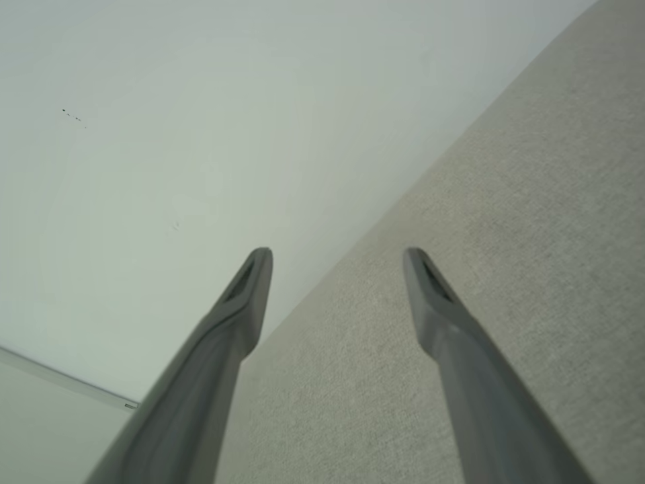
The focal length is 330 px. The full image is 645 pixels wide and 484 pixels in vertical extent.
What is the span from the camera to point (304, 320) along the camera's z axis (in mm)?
485

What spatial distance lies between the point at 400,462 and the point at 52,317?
3.163 ft

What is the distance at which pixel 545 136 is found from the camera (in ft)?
0.885

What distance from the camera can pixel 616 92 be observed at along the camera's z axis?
23.2 centimetres

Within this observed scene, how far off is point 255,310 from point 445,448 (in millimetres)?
173

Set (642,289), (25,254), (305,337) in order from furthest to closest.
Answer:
(25,254) > (305,337) > (642,289)

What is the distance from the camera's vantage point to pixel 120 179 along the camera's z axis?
65.0cm

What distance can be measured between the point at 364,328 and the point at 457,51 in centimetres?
47.4

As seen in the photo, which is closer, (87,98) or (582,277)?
(582,277)

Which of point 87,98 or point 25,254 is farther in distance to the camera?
point 25,254

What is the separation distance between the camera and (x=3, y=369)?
2.827 ft

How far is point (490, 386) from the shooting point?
0.203 ft

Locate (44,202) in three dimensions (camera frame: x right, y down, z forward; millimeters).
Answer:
(-578, -83, 681)

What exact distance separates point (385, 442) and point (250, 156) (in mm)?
522

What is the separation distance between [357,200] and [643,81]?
46.1 centimetres

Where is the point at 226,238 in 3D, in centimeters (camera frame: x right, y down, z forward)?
(-20.4, -0.7, 70.4)

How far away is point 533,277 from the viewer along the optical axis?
203mm

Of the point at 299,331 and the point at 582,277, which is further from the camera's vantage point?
the point at 299,331

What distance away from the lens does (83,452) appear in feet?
2.778

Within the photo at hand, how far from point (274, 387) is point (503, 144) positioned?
0.393m

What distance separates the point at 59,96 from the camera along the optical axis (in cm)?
57.8

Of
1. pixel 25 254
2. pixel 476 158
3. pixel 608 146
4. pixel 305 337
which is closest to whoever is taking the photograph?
pixel 608 146

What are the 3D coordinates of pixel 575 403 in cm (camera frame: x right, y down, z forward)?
(12.3, 7.9, 15.1)
